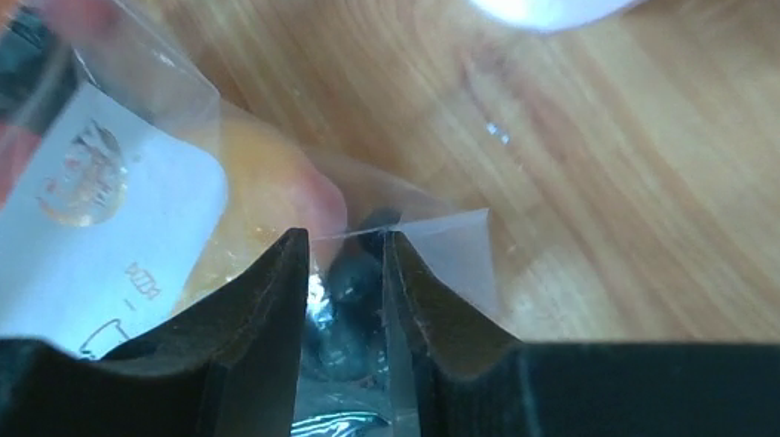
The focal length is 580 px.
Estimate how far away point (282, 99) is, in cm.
23.0
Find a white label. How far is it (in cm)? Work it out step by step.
Location: (88, 254)
Endpoints: (5, 204), (174, 303)
Apparent span = √((174 - 5)² + (303 - 204)²) = 196 px
Actual span ≈ 5.1 cm
Distance = focal length × actual span / apparent span = 580 × 5.1 / 196 = 15.1 cm
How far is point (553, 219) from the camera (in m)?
0.19
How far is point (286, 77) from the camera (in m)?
0.23
